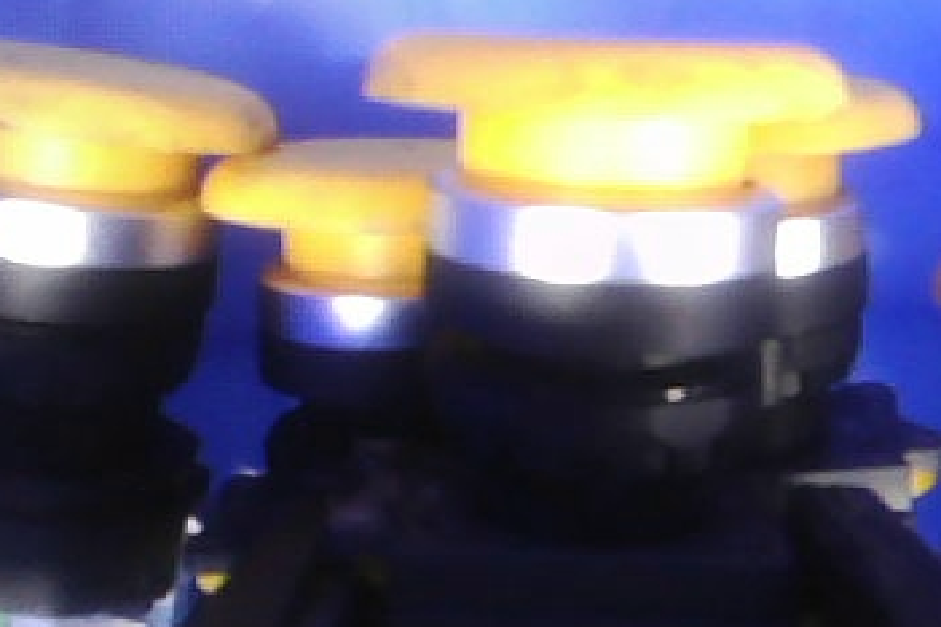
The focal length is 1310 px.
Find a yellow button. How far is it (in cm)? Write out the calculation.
Pixel: (344, 199)
Opposite edges: (328, 140), (328, 288)
Span in pixels = 288 − 140 = 148 px
Actual span ≈ 1.5 cm
Distance from the camera = focal length × actual span ÷ span in pixels = 1310 × 1.5 ÷ 148 = 13.3 cm
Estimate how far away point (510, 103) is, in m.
0.095
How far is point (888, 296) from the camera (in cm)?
16.2
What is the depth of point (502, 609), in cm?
10.3
